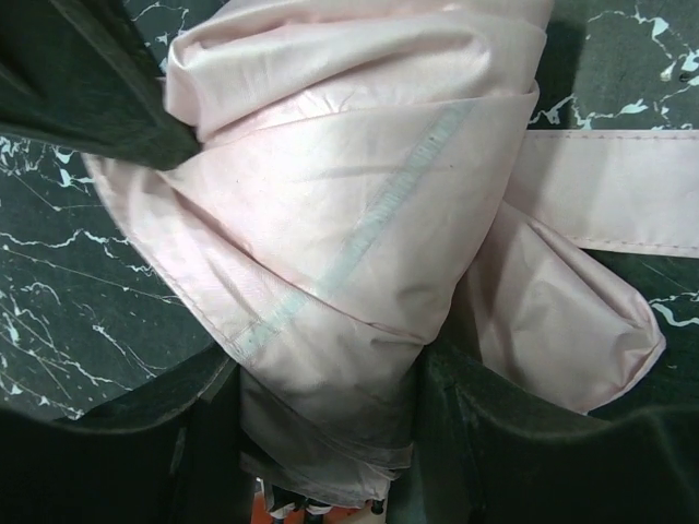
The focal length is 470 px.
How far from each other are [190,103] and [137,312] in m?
0.157

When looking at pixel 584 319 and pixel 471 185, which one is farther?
pixel 584 319

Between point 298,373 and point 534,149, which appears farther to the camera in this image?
point 534,149

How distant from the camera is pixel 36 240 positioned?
0.261 m

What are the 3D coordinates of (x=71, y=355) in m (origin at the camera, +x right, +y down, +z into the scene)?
(-0.158, 0.053, 0.264)

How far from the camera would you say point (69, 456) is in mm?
45

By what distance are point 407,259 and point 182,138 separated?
66 millimetres

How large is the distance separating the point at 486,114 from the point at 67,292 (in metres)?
0.250

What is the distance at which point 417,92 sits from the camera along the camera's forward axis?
0.271 feet

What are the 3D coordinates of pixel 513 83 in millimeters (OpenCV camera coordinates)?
(30, -33, 86)

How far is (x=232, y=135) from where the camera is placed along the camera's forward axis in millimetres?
97

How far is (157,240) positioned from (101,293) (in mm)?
163

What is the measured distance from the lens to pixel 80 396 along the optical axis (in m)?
0.266

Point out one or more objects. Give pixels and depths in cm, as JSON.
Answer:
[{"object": "folded pink umbrella", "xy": [350, 218], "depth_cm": 8.5}]

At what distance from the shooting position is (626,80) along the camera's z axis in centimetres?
11.6

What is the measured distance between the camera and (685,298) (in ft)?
0.386

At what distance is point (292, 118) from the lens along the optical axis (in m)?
0.088
